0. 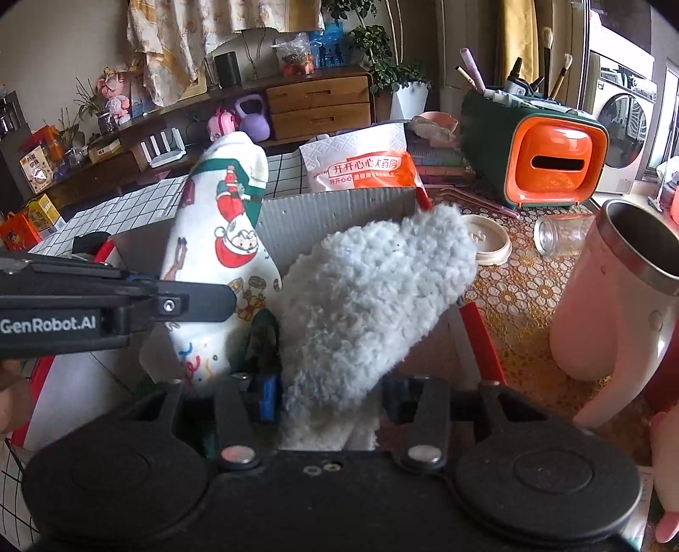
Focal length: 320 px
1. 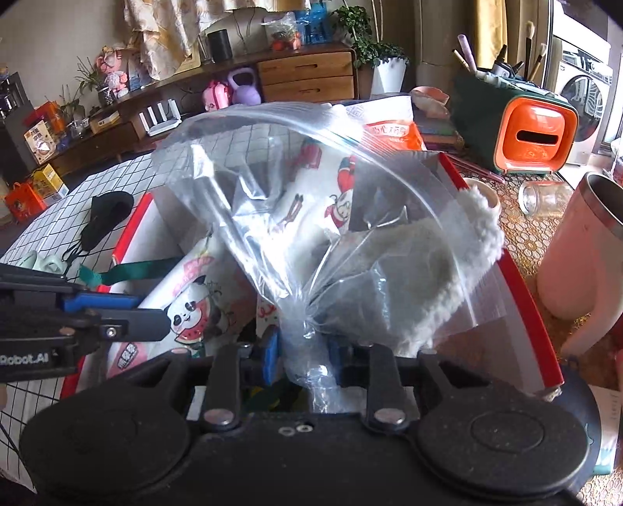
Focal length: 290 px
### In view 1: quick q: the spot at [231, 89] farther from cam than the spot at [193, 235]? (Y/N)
Y

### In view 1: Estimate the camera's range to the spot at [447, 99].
It's 41.4 cm away.

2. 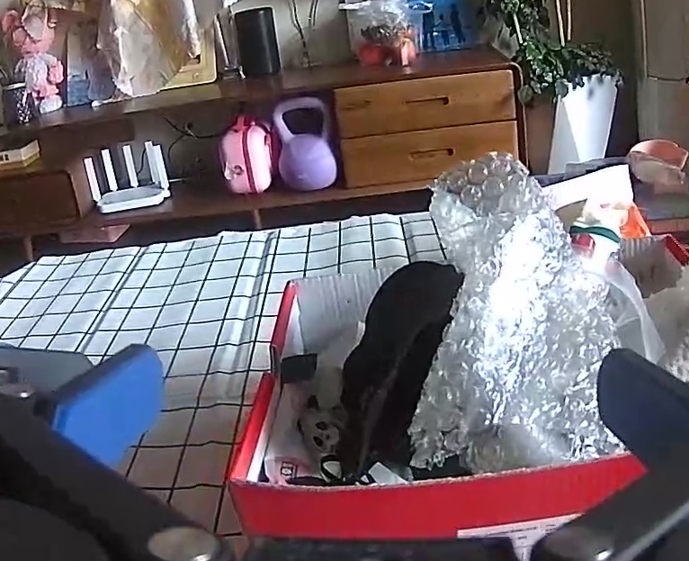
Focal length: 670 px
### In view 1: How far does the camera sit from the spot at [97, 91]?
Roughly 138.6 cm from the viewpoint.

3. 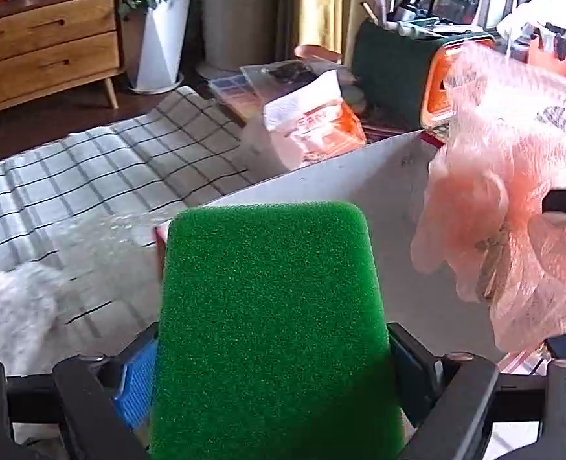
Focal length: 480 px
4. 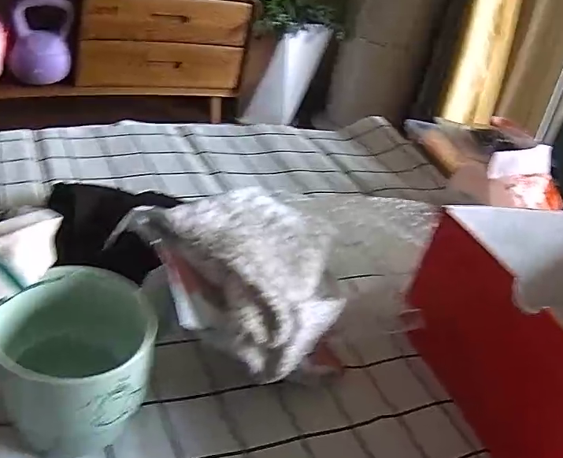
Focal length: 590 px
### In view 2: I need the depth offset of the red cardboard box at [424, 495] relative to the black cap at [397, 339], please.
Close to -6.7 cm.

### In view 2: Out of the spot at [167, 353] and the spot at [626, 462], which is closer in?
The nearer one is the spot at [626, 462].

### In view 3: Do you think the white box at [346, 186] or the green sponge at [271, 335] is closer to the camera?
The green sponge is the nearer one.

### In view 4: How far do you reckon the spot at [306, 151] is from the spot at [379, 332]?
I get 32.8 cm.

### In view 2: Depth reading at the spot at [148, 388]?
It's 12.3 cm away.

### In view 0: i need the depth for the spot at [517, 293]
28.2 cm from the camera.

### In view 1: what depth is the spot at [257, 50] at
I'd estimate 146.0 cm.

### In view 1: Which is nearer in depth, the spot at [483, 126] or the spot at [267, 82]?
The spot at [483, 126].

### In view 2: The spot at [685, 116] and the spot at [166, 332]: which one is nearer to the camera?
The spot at [166, 332] is in front.

